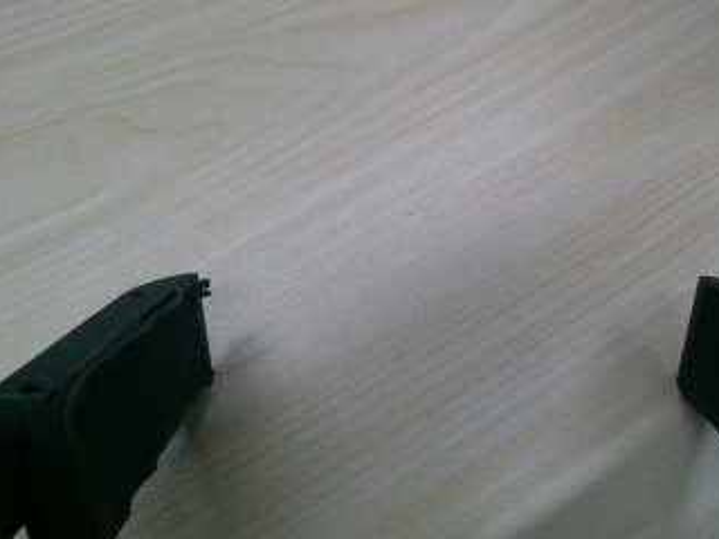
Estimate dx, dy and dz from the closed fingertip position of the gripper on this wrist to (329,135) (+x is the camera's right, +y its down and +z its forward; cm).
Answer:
(-2.7, -4.2, 1.4)

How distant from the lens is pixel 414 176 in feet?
0.39

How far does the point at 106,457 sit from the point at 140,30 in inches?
5.14

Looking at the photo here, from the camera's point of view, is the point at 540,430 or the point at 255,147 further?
the point at 255,147

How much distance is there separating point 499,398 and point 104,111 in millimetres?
124

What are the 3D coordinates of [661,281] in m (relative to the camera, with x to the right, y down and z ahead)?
(0.066, 0.003, 0.102)

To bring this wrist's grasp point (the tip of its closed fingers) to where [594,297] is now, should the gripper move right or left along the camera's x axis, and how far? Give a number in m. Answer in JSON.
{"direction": "right", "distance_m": 0.032}

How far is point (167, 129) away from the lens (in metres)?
0.13

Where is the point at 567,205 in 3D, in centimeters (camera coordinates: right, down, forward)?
(4.9, -1.5, 11.2)

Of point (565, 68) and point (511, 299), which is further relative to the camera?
point (565, 68)

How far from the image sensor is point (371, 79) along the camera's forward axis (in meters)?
0.13

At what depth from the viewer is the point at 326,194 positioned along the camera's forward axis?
11.8 centimetres

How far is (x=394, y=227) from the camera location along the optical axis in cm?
11.3

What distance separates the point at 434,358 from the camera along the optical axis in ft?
0.33

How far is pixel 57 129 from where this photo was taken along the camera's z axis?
0.439 ft

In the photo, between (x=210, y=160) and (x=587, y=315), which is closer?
(x=587, y=315)

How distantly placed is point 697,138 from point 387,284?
0.09 metres

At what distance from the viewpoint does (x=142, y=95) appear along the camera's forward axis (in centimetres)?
13.7

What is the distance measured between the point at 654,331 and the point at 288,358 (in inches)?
3.02

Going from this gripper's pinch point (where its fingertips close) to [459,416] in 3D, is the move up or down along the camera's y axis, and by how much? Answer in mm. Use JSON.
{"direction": "down", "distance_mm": 21}

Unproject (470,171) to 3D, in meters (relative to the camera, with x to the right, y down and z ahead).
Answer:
(0.027, -0.024, 0.118)

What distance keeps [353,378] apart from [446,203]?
0.05 meters

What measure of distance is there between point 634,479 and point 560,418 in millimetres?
17

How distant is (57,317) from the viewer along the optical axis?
110 mm

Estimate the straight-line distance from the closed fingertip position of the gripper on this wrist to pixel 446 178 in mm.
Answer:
30
